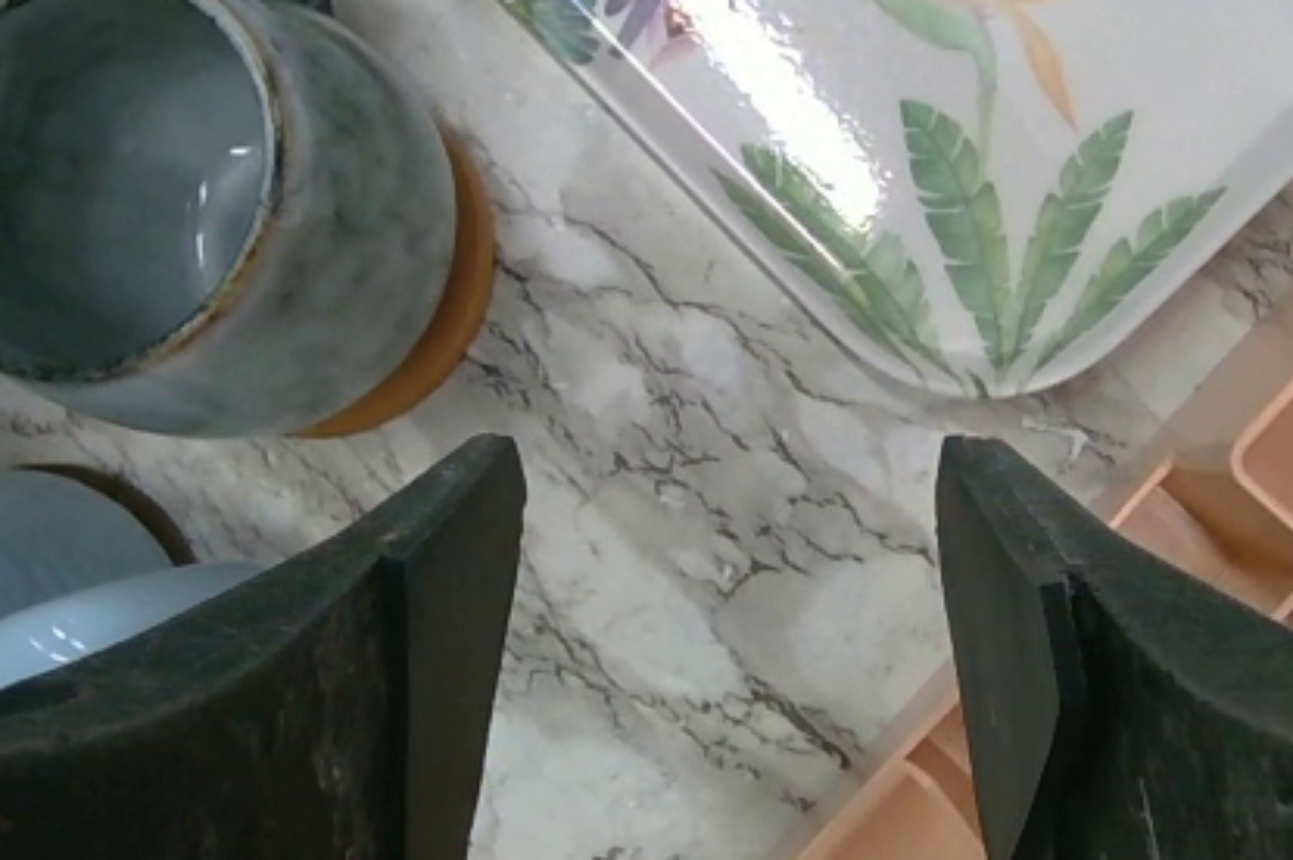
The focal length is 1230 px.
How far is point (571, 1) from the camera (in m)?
0.31
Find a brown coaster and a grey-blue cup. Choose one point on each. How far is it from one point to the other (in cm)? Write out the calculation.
Brown coaster: pixel (472, 285), depth ≈ 29.8 cm
Grey-blue cup: pixel (172, 194), depth ≈ 28.8 cm
Difference in the image plane ≈ 7.2 cm
Depth difference = 29.8 − 28.8 = 1.0 cm
Straight-line distance = √(difference in the image plane² + depth difference²) = √(7.2² + 1.0²) = 7.3 cm
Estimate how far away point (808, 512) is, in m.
0.29
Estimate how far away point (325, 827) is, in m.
0.08
